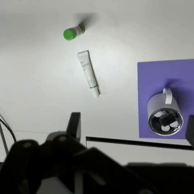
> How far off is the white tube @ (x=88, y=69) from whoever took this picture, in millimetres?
577 millimetres
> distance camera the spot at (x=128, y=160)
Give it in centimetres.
71.1 centimetres
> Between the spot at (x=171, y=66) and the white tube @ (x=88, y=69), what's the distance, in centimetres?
23.2 centimetres
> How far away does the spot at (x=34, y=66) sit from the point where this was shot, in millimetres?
621 millimetres
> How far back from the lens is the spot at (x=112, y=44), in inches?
21.5 inches
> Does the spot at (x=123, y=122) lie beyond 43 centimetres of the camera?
Yes
